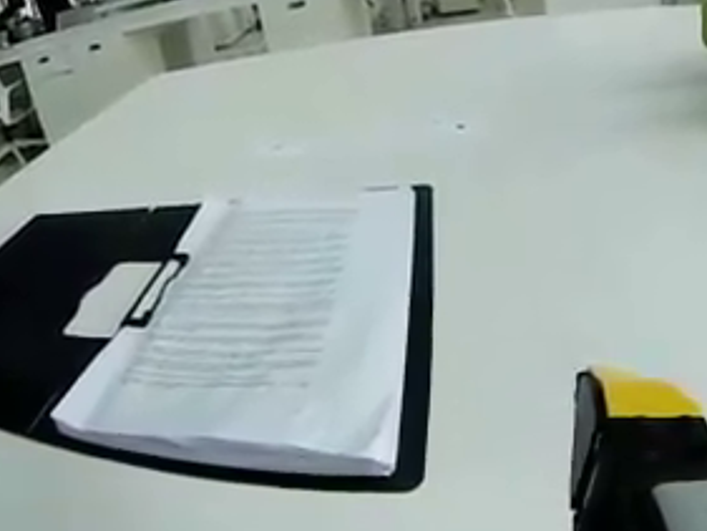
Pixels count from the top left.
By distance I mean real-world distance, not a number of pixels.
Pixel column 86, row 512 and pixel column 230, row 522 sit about 8.5 centimetres from each other.
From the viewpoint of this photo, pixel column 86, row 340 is 38.6 centimetres away.
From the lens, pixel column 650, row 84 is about 62.3 centimetres away.
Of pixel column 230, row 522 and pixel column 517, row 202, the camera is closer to pixel column 230, row 522.
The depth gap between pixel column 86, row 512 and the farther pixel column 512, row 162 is 26.4 centimetres.
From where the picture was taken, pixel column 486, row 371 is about 31.5 centimetres away.
